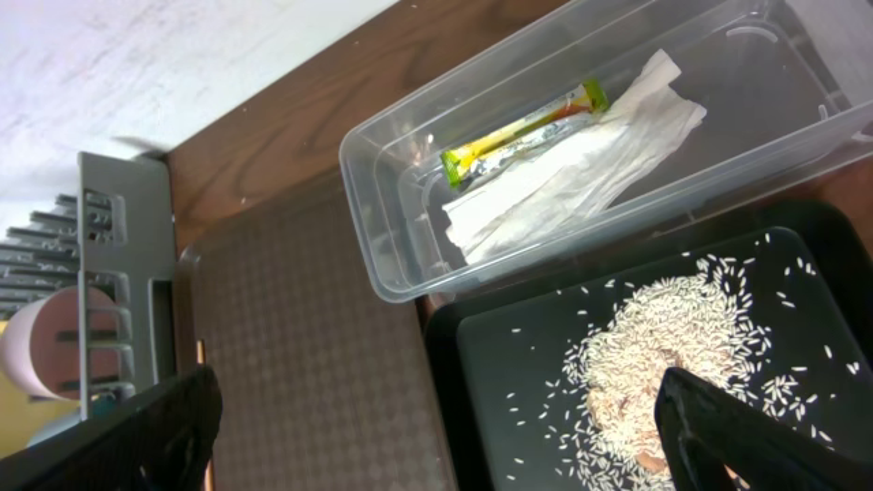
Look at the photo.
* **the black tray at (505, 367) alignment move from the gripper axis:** 0.06 metres right, 0.16 metres down
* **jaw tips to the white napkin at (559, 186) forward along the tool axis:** 0.26 metres
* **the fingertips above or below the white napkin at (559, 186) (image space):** below
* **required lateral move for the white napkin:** right
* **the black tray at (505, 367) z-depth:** 0.35 metres
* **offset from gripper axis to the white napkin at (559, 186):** 0.10 metres right, 0.03 metres down
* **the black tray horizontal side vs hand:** right
